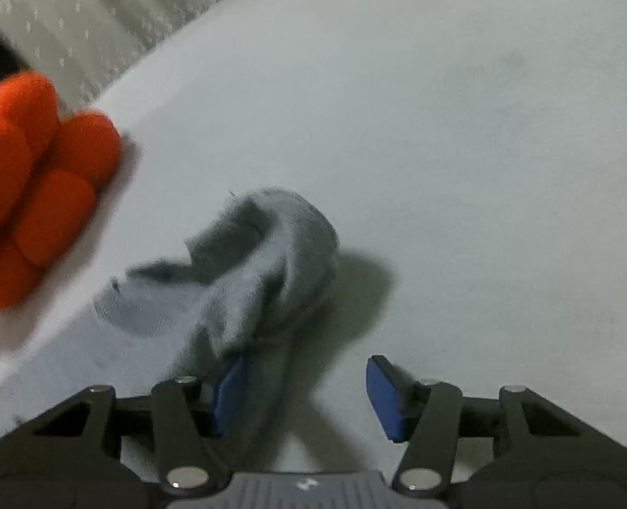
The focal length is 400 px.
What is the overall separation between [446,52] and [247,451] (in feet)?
1.02

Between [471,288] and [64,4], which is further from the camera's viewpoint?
[64,4]

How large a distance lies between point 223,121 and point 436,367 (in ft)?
1.14

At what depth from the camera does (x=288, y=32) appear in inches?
19.43

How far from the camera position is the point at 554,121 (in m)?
0.19

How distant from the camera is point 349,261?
0.21m

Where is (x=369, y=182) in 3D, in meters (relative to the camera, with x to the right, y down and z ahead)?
(0.034, -0.044, 0.237)

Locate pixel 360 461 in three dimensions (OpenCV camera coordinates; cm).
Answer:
(2.0, 8.5, 14.5)

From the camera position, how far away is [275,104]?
14.42 inches

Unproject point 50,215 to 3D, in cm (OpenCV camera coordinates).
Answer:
(-33.5, -5.2, 42.4)

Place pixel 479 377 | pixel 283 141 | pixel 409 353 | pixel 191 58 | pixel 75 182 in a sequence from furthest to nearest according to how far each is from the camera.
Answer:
pixel 191 58, pixel 75 182, pixel 283 141, pixel 409 353, pixel 479 377

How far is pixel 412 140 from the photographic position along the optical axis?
0.787 feet

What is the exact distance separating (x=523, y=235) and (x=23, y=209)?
21.02 inches

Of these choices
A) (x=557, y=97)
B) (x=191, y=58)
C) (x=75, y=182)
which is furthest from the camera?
(x=191, y=58)

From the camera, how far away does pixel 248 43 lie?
0.56 metres

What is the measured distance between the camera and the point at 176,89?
1.982 ft

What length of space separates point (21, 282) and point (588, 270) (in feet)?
1.98

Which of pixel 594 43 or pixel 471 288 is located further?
pixel 594 43

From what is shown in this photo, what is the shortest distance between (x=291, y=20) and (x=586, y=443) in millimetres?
619

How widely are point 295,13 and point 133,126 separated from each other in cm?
33.2

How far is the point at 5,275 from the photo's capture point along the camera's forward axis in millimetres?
422

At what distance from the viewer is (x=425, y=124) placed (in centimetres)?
24.2
